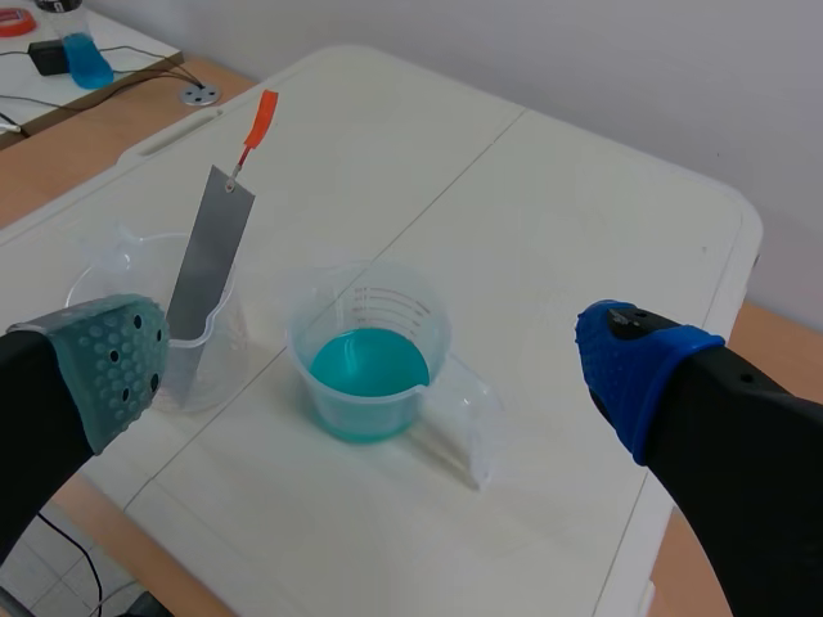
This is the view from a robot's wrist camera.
If the picture stays fixed, which way must the frame move to put the blue solution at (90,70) in the centre, right or left? Return JSON. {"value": "left"}
If I pad the canvas so the blue solution ends up centred, which side needs the extra padding, left or right? Return JSON. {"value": "left"}
A time-of-flight sensor at the camera times light round trips. Which gives the longer round trip: the handle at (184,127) or the blue solution? Return JSON. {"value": "the blue solution"}
If the handle and the blue solution swapped places, would the handle look bigger to the camera afterward? Return JSON. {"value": "no"}
